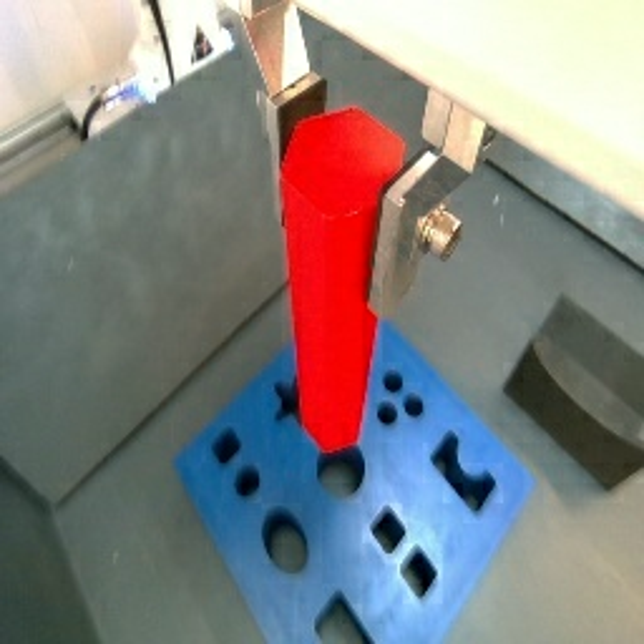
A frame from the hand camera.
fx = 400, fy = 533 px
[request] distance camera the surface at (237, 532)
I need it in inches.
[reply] 12.9
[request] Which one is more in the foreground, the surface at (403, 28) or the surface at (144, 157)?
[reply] surface at (403, 28)
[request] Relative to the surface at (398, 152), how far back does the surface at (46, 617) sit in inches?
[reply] 6.7
